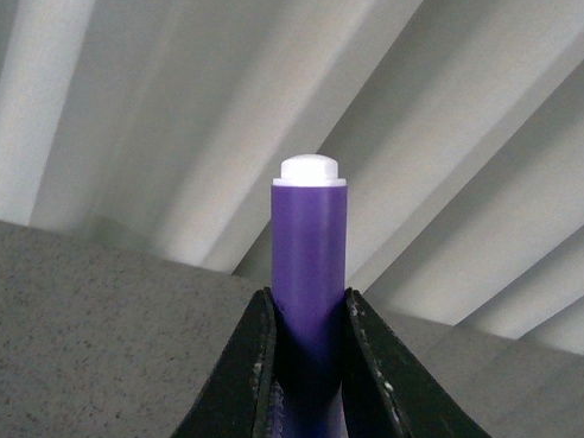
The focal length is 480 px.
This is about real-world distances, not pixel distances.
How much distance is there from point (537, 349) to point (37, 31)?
0.754 metres

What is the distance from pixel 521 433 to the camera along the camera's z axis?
53.8cm

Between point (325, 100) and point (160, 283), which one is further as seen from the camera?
point (160, 283)

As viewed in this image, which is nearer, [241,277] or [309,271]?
[309,271]

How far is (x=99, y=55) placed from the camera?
29.4 centimetres

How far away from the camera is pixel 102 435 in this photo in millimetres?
285

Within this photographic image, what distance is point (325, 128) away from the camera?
38.1cm

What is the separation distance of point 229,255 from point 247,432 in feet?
1.300

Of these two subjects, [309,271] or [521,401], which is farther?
[521,401]

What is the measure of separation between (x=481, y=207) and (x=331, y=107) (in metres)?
0.244

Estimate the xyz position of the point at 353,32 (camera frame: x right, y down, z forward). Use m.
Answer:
(0.041, -0.126, 0.319)

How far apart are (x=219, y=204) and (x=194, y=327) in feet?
0.345

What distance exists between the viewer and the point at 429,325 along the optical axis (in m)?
0.609

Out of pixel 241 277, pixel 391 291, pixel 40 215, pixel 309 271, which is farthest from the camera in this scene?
pixel 391 291

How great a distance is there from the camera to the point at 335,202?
8.9 centimetres

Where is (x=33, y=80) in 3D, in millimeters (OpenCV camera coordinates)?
(-168, -90, 294)

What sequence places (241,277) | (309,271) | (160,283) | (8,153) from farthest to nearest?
(241,277) → (160,283) → (8,153) → (309,271)

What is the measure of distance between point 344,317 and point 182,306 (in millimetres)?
332

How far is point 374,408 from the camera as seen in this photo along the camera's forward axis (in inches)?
2.81

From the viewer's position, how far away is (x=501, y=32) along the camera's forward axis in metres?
0.368

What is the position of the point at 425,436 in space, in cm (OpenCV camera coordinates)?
(1.7, 2.8, 6.3)

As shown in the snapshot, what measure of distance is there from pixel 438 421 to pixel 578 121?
1.584 feet

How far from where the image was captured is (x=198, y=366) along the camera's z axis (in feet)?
1.193
